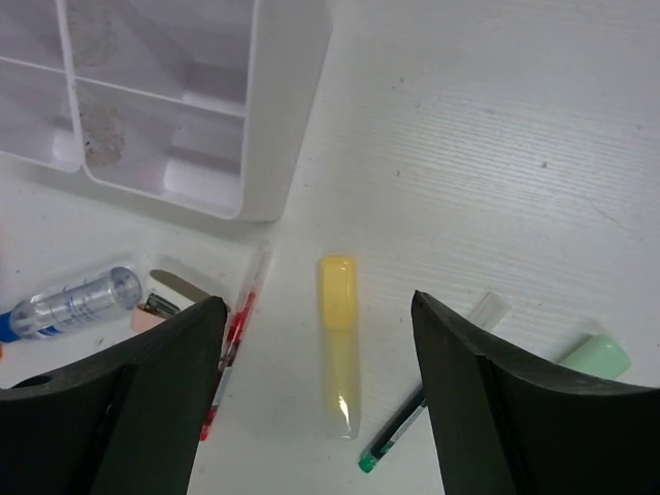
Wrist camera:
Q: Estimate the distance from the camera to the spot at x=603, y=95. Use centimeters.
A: Looks like 23.7cm.
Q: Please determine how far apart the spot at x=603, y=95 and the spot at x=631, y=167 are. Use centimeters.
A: Around 4.6cm.
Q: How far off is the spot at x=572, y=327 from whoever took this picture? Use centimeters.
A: Its depth is about 24.3cm.
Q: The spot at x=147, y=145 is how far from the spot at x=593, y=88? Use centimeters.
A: Roughly 27.4cm in a straight line.
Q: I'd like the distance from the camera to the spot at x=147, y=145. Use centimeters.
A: About 25.7cm.
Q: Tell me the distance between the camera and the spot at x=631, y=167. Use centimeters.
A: Maybe 23.6cm.
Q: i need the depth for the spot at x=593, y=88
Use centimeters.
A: 23.8cm, roughly.
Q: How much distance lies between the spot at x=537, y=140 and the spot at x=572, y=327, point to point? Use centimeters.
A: roughly 11.4cm
